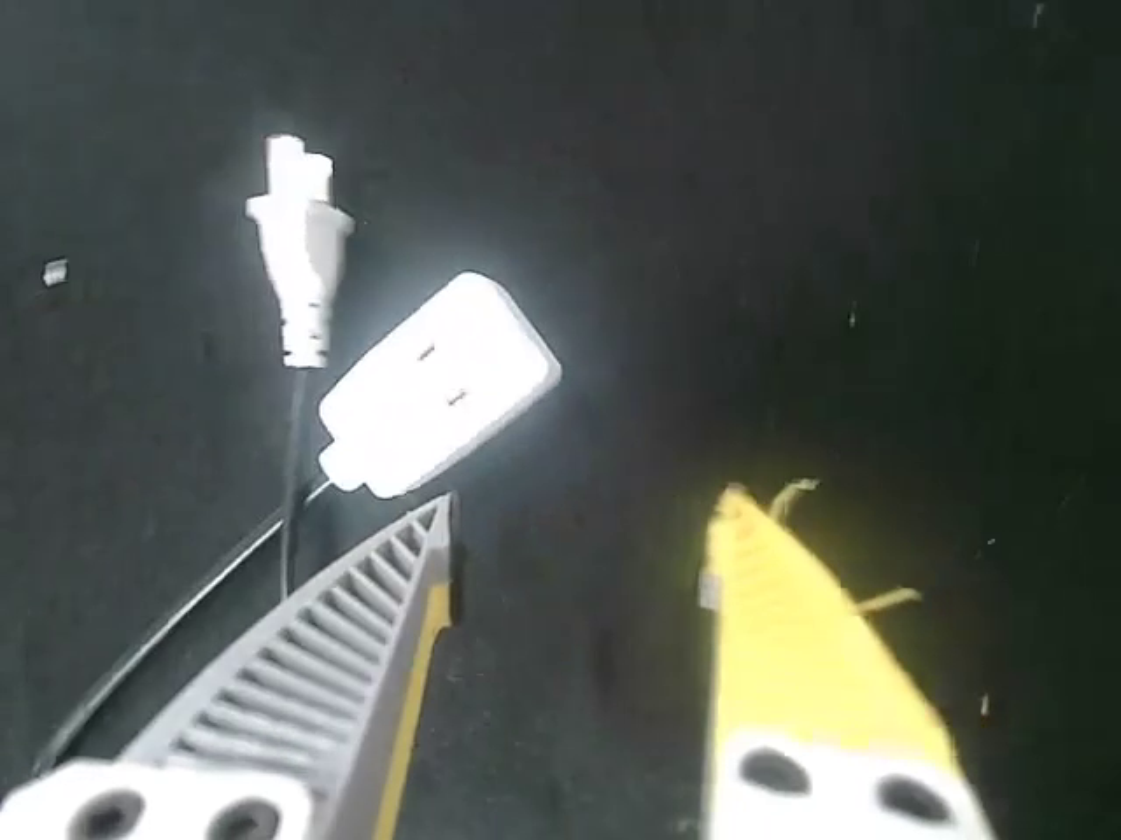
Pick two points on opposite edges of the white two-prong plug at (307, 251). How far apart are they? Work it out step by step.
Real size ~ 5.0 cm
Edge pixels: (278, 135), (328, 331)
Apparent size = sqrt((328 - 278)**2 + (331 - 135)**2) = 202 px
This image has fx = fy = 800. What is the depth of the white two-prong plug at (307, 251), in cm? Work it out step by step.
Distance from the camera = focal length * real size / apparent size = 800 * 5.0 / 202 = 19.8 cm
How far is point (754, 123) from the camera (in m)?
0.185
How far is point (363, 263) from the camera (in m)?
0.199
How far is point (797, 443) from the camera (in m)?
0.178
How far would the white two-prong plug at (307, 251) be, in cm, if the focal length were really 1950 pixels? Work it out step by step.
Distance from the camera = focal length * real size / apparent size = 1950 * 5.0 / 202 = 48.3 cm
